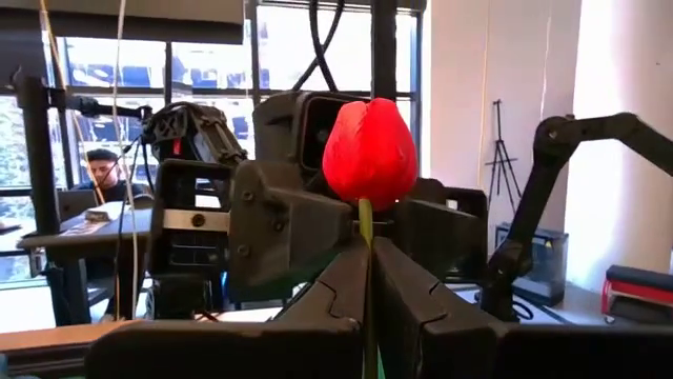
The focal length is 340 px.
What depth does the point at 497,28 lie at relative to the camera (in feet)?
10.537

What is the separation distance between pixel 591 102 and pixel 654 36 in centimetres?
59.4

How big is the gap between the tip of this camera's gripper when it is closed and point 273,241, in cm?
5.3

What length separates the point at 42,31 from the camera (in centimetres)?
266.0

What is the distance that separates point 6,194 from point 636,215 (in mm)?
4849

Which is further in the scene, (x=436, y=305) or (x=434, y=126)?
(x=434, y=126)

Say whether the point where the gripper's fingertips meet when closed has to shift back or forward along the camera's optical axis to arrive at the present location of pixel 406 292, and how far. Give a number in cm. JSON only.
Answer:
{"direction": "back", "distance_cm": 4.1}

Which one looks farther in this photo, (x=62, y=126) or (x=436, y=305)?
(x=62, y=126)

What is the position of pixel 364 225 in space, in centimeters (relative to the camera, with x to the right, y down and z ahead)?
(0.8, 1.0, 10.5)

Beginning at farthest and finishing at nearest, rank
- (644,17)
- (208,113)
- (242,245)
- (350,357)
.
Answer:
(644,17)
(208,113)
(242,245)
(350,357)

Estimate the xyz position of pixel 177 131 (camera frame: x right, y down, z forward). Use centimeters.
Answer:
(-20.4, -7.8, 42.7)

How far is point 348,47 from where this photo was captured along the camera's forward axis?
10.960 feet

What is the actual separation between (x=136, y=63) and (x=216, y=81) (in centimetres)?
67.8

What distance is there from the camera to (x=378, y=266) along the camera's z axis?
0.086 metres

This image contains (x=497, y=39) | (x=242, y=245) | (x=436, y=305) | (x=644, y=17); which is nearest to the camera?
(x=436, y=305)

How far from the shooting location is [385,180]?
103mm

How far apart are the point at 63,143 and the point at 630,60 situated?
4654mm

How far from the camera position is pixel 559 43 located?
3258mm

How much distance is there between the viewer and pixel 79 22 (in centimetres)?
278.0

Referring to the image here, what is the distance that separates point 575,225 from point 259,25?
3354 mm

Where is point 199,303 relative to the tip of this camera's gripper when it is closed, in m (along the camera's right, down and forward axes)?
(-0.249, 0.169, 0.467)

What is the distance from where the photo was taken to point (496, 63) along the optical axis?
3266 millimetres

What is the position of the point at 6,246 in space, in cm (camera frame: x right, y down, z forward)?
(-154.6, 25.0, 156.9)

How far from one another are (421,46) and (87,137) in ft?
10.155

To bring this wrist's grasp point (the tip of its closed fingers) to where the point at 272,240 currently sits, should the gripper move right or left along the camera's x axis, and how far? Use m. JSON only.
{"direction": "left", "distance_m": 0.039}

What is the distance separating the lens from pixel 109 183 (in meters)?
2.261

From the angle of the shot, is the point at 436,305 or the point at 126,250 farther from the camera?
the point at 126,250
